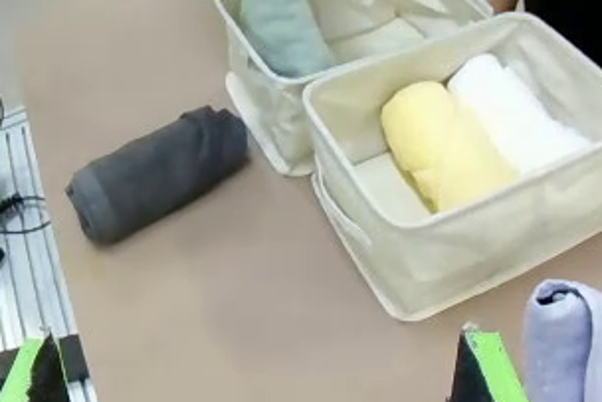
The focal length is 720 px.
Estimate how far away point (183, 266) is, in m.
0.744
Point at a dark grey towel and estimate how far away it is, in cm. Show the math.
Position in the image: (133, 187)
Edge pixels: (79, 215), (244, 128)
Size in the image = sqrt((244 - 79)^2 + (215 - 128)^2) = 187 px
Real size ≈ 21.0 cm
Distance from the camera = focal length * real size / size in the image = 720 * 21.0 / 187 = 80.9 cm
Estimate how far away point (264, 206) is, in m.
0.787
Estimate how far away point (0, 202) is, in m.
1.033
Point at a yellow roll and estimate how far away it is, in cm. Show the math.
Position in the image: (446, 153)
Edge pixels: (405, 172), (477, 121)
Size in the image = sqrt((477 - 405)^2 + (172 - 121)^2) = 88 px
Real size ≈ 9.3 cm
Distance from the camera = focal length * real size / size in the image = 720 * 9.3 / 88 = 76.1 cm
